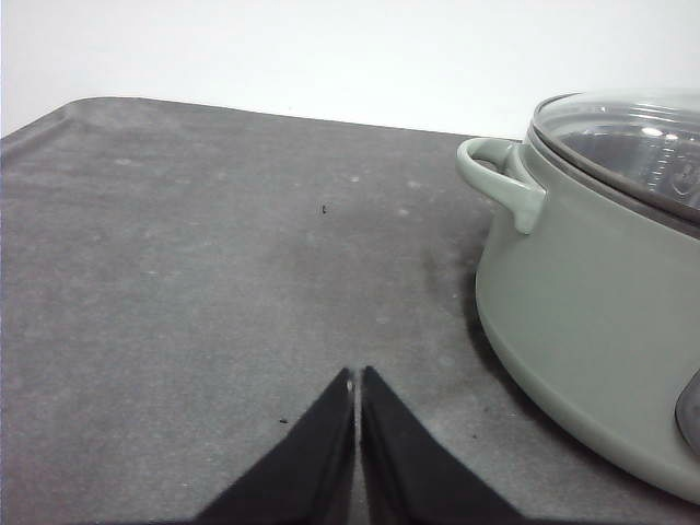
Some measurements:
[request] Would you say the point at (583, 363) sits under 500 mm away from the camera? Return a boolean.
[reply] true
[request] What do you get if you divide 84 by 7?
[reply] Dividing 84 by 7 gives 12.
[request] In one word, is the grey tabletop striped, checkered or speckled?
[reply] Speckled
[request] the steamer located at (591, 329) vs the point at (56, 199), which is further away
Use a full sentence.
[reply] As for the steamer located at (591, 329) and the point at (56, 199), the farther away is the point at (56, 199).
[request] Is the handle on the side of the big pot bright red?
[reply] No, it's pale green.
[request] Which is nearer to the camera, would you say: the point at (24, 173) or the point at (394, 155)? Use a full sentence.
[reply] Between the point at (24, 173) and the point at (394, 155), the lens is nearest to the point at (24, 173).
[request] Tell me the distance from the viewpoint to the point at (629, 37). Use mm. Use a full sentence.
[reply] The estimated depth of the point at (629, 37) from the camera is 664 mm.
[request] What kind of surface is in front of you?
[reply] It is a flat, dark grey surface with a pale background behind it.
